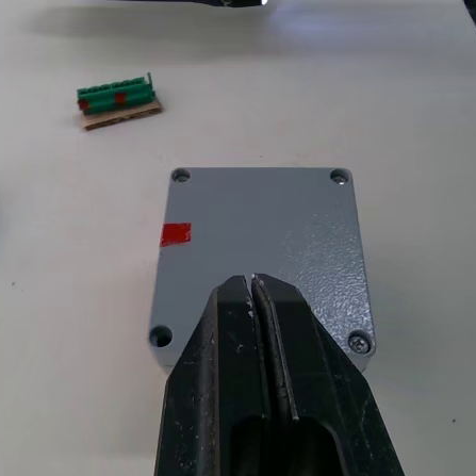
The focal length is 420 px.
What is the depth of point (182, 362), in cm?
6.8
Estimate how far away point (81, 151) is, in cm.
25.8
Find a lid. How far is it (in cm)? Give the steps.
Position in the image: (263, 244)
Edges: (156, 269), (364, 268)
Size in pixels = √((364 − 156)² + (269 − 268)²) = 208 px
True size ≈ 6.6 cm
Depth = focal length × true size / size in pixels = 420 × 6.6 / 208 = 13.3 cm
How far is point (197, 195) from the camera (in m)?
0.150
